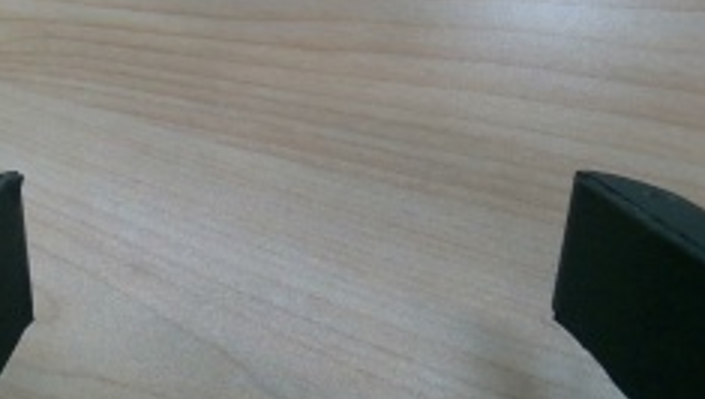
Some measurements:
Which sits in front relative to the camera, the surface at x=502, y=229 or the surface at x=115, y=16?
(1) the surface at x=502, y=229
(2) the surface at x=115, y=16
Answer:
1
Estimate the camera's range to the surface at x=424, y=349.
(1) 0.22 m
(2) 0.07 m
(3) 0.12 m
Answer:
3
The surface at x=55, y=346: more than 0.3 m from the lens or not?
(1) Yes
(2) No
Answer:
2
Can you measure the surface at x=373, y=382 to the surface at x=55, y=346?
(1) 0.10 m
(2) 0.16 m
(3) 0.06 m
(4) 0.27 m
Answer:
3
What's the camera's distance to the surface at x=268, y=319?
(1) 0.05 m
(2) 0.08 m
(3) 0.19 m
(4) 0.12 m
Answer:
4
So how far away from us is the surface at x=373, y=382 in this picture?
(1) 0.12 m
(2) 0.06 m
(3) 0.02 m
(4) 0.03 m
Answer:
1
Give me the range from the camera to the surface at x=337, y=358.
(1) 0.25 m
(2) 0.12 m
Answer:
2
